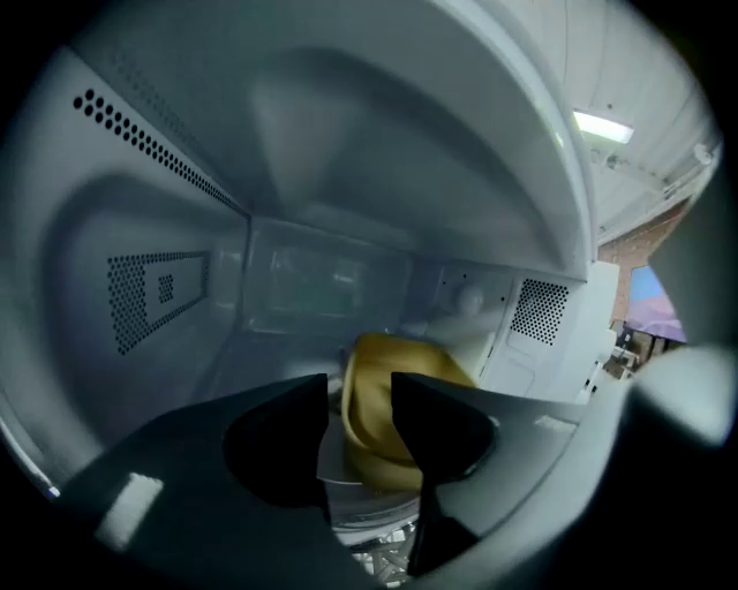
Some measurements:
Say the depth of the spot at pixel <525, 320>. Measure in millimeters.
135 mm
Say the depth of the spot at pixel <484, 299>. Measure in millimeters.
176 mm
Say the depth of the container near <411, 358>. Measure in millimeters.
194 mm
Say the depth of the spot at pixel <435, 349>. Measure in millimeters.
194 mm
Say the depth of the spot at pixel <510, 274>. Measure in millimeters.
156 mm
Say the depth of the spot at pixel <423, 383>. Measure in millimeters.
75 mm
